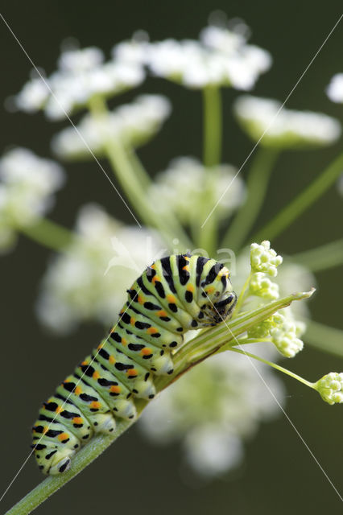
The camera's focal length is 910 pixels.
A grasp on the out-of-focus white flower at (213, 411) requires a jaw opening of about 2.3 centimeters.
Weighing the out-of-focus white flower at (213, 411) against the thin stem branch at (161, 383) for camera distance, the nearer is the thin stem branch.
